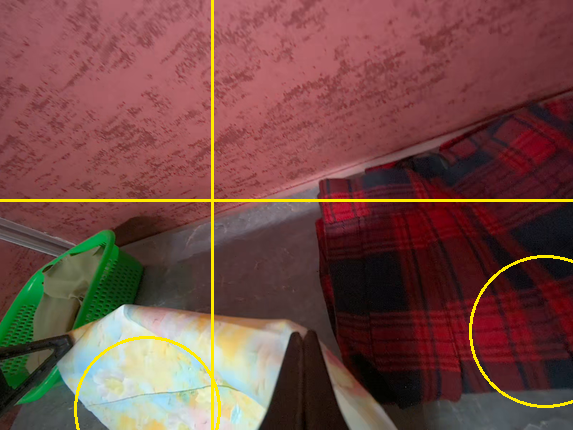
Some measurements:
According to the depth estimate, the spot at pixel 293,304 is 31 centimeters from the camera.
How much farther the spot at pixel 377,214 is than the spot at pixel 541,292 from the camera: 6 centimeters.
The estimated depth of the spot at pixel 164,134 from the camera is 36 centimeters.
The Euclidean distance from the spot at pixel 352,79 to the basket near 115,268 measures 52 centimeters.
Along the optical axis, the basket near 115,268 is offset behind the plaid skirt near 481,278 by 33 centimeters.
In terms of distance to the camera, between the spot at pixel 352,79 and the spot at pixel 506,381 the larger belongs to the spot at pixel 352,79.
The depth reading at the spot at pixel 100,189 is 49 centimeters.
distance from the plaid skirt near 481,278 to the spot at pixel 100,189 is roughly 60 centimeters
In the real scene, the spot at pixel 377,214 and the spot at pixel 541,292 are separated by 11 centimeters, point to point.
